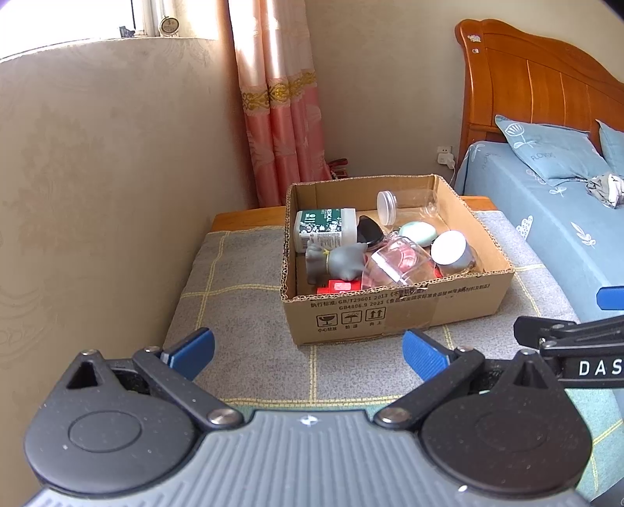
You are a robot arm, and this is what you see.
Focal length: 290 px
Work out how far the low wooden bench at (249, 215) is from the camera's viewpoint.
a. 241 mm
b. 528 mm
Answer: b
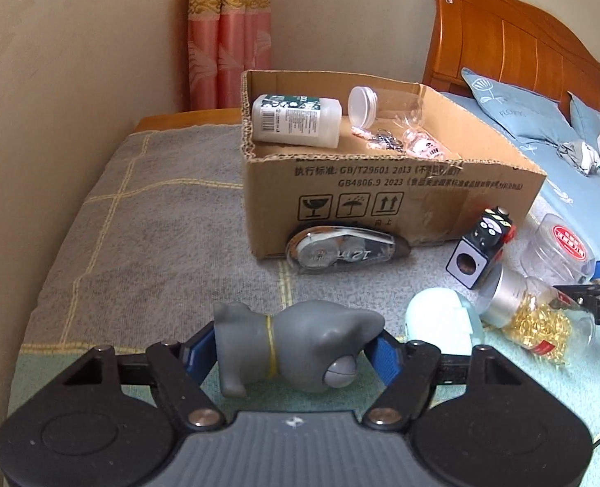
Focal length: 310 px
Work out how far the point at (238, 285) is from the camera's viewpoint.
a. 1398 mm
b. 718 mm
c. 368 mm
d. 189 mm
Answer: d
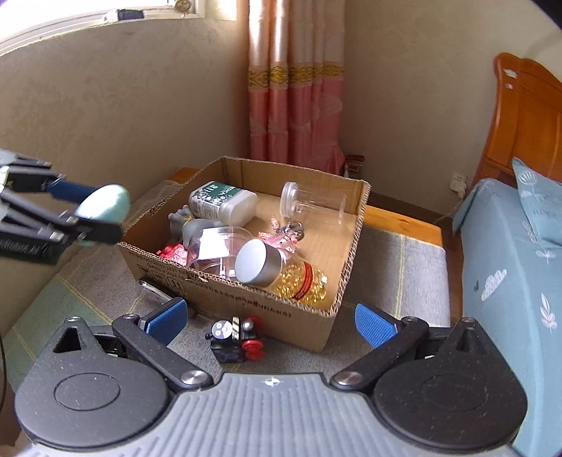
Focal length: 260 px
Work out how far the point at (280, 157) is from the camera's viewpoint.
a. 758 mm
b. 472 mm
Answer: a
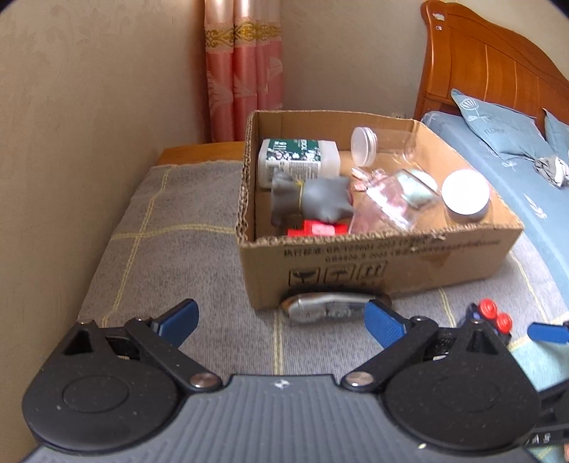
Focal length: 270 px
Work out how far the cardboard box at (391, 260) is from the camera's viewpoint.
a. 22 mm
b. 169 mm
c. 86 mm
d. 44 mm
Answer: b
